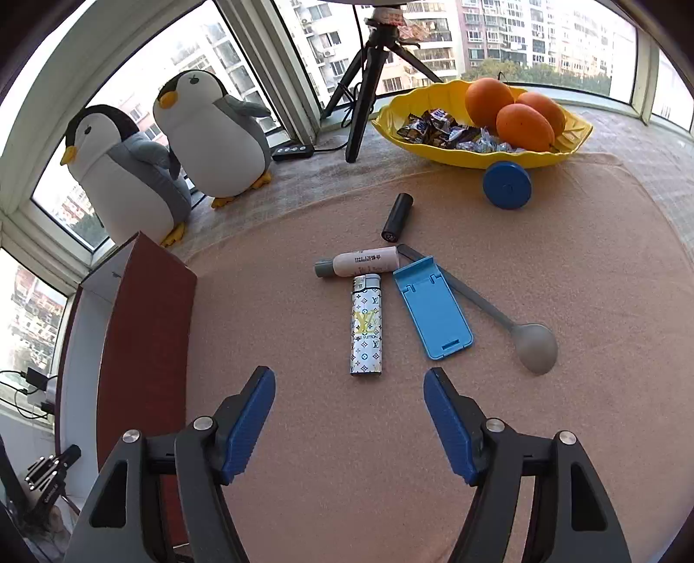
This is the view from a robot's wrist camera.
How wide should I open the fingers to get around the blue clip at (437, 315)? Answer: 0.035 m
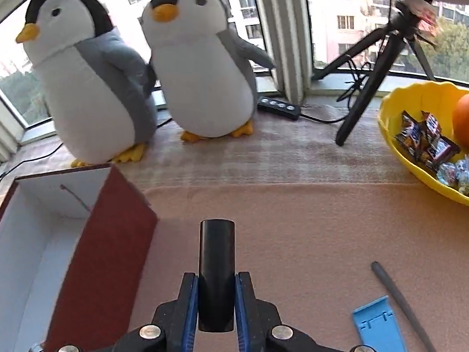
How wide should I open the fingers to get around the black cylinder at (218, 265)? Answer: 0.016 m
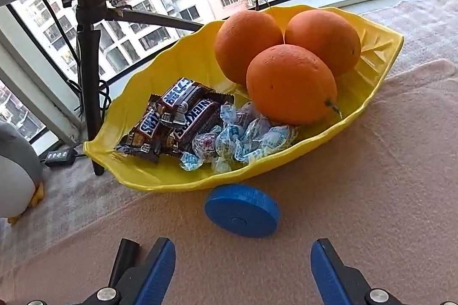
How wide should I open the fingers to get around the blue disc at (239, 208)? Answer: 0.046 m
